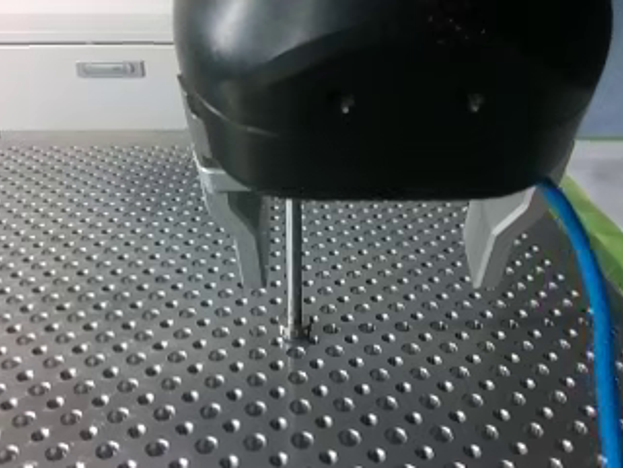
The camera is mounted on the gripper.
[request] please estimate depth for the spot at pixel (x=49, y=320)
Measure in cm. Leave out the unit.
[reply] 33
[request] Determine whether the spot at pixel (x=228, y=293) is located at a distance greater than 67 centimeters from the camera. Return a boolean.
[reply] False
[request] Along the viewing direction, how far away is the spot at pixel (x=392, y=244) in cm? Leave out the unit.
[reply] 41
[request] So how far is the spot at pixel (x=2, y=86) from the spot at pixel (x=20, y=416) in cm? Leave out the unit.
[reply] 98
